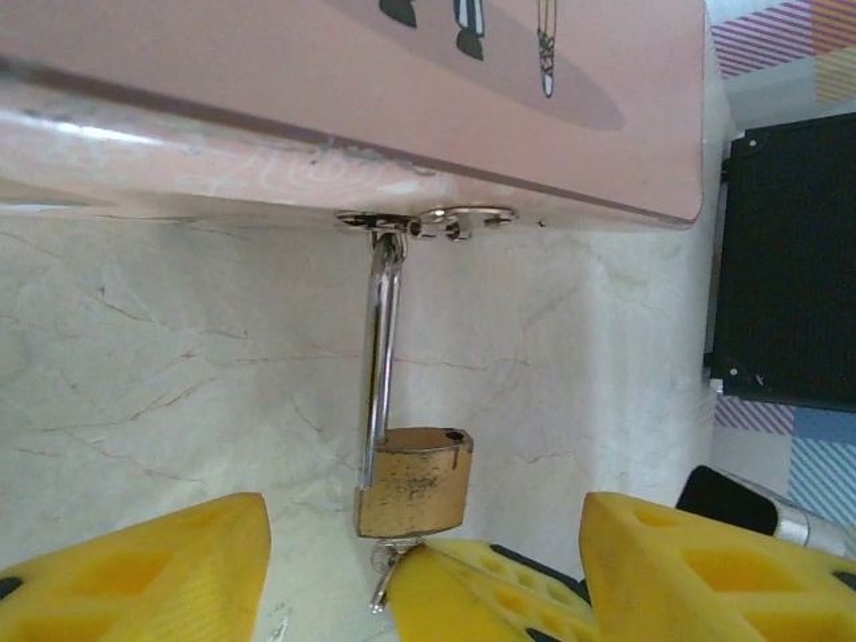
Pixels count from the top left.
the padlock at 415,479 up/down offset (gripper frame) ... down: 2 centimetres
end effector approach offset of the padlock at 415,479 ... 3 centimetres
